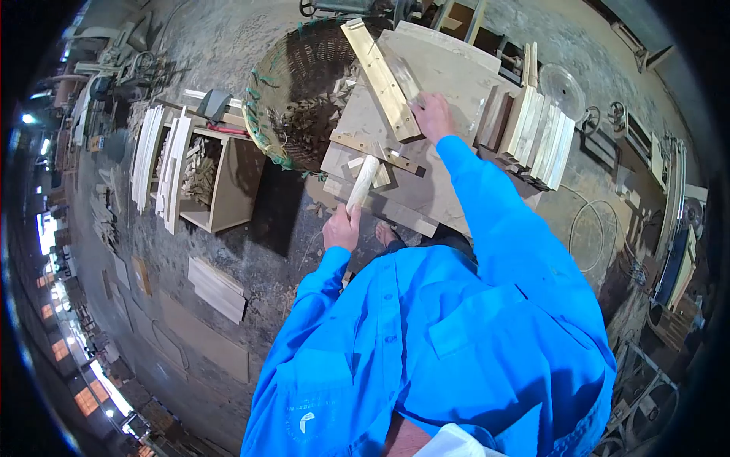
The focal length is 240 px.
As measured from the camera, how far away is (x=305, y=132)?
1.28m

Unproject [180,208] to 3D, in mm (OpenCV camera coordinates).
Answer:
(-1287, -151, 1244)

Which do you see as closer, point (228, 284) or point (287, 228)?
point (287, 228)

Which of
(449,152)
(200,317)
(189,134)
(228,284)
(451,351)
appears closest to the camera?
(451,351)

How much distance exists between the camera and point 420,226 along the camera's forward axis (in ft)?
2.09

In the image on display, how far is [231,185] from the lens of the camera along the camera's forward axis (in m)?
1.33

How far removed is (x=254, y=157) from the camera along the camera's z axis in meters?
1.33

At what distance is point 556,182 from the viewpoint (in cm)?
46.2

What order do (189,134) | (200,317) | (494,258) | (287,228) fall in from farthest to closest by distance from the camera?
(200,317) > (287,228) > (189,134) > (494,258)

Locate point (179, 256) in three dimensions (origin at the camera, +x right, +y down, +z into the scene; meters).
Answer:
(-1.927, 0.266, 1.838)

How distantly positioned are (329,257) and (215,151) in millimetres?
1369

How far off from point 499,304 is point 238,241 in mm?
1849

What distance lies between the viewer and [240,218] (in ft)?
4.91

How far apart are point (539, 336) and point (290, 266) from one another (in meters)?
1.62

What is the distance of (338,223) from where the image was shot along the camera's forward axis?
582 millimetres

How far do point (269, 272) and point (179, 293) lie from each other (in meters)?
1.42

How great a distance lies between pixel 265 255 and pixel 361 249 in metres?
0.74

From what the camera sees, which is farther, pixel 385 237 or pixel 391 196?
pixel 385 237

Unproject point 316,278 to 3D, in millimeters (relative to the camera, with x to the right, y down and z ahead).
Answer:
(-111, 108, 507)

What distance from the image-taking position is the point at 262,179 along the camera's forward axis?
1449mm

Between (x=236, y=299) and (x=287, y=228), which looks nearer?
(x=287, y=228)

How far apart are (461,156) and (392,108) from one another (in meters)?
0.24

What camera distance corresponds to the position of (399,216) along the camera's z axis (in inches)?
25.04
